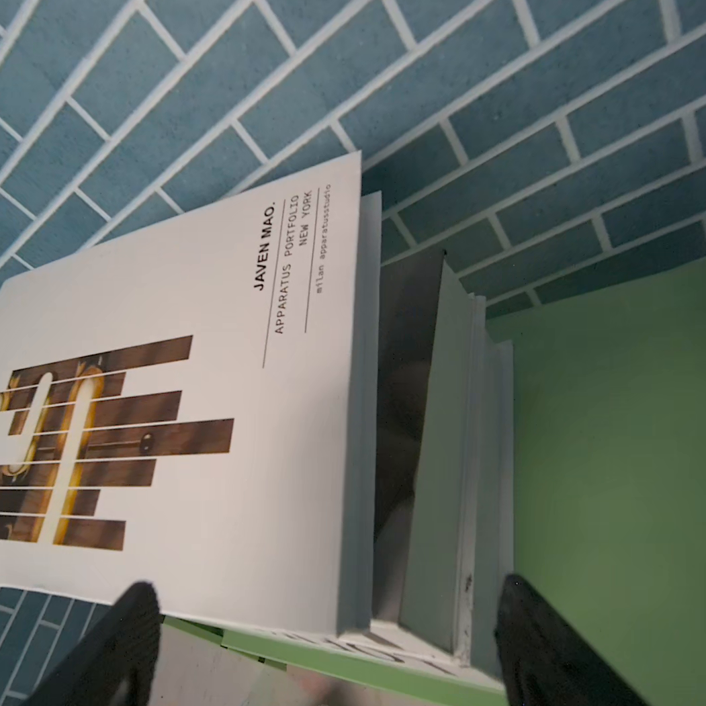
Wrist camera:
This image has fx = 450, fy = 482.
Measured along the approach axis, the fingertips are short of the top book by 9.5cm.
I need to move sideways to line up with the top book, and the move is 6.9cm left.
